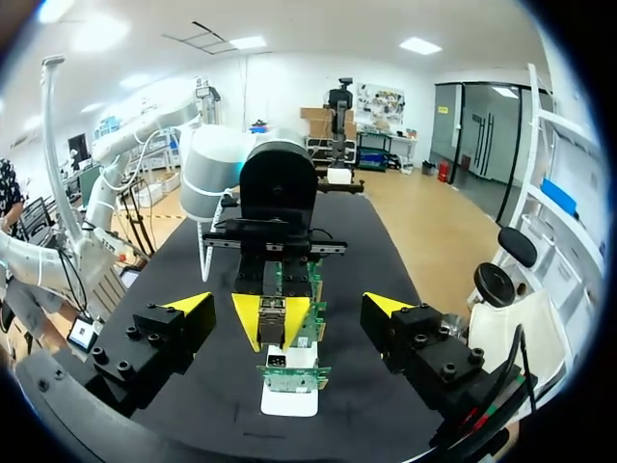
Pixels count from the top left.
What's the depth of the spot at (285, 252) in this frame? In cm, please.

It's 19.0 cm away.

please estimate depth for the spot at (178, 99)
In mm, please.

450 mm from the camera.

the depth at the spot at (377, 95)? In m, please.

Looks like 3.384 m.

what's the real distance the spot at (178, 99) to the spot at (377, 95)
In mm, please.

Approximately 4272 mm.

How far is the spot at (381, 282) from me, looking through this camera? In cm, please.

About 41.2 cm.

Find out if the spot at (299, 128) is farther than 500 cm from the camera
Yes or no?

no

